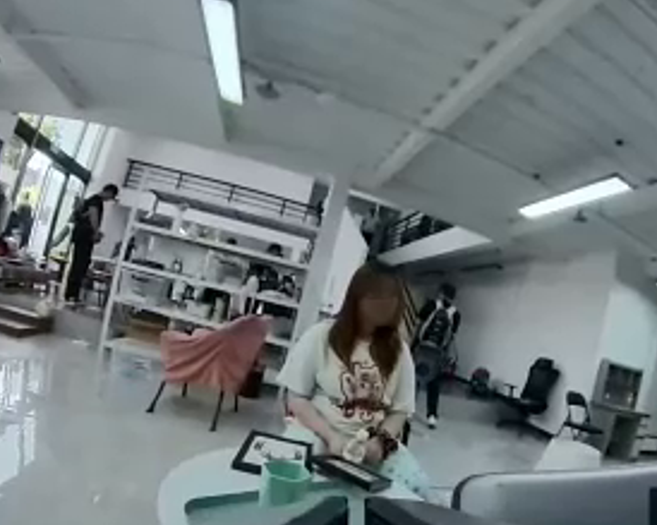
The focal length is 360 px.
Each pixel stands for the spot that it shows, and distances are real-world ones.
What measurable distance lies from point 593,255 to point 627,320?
103.7 centimetres

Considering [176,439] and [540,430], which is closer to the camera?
[176,439]

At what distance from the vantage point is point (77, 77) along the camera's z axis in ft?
11.41

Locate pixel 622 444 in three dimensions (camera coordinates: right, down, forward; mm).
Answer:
(3900, 2286, 3534)

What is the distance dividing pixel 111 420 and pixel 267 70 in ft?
9.61

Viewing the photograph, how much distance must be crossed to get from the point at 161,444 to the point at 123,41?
3.24 meters

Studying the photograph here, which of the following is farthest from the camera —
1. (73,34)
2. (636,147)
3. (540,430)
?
(540,430)

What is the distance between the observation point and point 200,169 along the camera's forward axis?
5.18m

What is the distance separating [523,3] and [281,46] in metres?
1.74

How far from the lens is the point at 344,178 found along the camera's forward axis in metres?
4.40

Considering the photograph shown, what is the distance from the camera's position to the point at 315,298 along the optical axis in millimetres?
3937

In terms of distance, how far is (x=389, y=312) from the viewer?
1.27m

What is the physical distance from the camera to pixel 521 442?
3.82 m

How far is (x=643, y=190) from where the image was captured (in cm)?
279.8

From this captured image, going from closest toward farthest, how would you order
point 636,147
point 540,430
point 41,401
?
point 41,401 → point 636,147 → point 540,430

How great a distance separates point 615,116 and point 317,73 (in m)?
2.32

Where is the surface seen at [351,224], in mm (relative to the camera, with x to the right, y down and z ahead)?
(370, -639, 6003)

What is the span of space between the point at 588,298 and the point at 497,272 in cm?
175.6

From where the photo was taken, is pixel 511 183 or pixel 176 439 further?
pixel 511 183

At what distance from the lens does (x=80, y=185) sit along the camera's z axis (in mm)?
5220

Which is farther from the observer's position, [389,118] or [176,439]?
[389,118]

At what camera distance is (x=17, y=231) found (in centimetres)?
462.0

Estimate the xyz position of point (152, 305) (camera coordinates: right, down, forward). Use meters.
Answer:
(-1.759, 0.391, 3.430)
